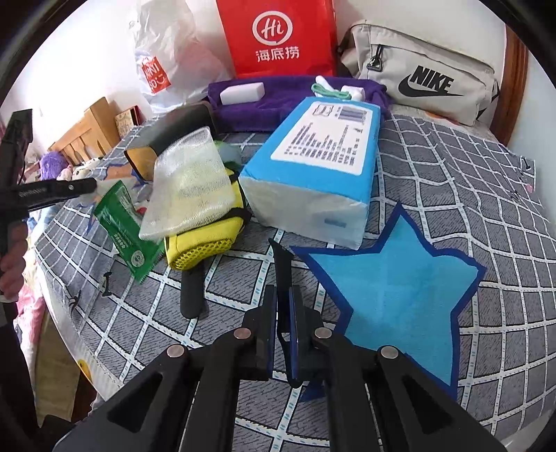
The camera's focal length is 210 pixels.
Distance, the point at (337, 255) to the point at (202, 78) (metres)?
0.49
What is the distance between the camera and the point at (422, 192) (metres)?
0.18
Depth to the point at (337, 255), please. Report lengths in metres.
0.16
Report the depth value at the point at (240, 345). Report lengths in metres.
0.07
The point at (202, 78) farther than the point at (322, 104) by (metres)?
0.18
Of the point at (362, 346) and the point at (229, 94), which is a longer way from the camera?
point at (229, 94)
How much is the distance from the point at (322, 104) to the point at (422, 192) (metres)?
0.14
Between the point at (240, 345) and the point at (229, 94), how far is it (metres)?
0.44
